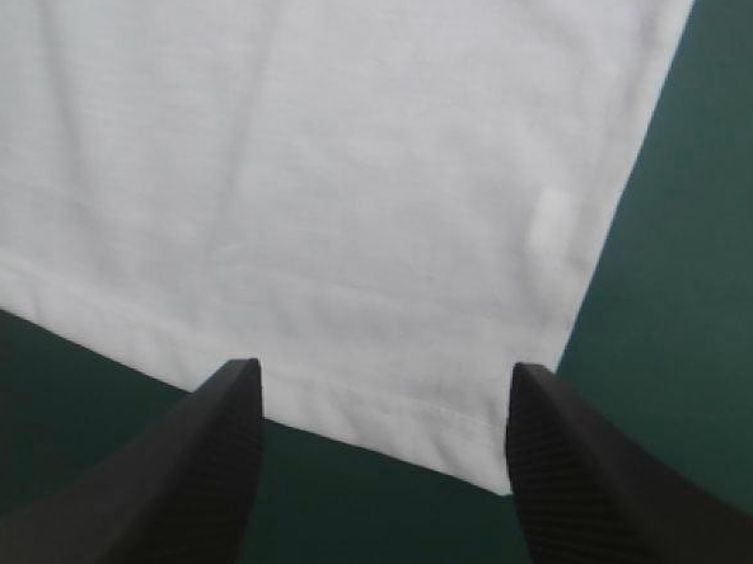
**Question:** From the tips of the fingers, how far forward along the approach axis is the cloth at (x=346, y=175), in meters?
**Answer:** 0.11 meters

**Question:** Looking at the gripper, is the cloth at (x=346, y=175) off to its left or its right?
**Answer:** left

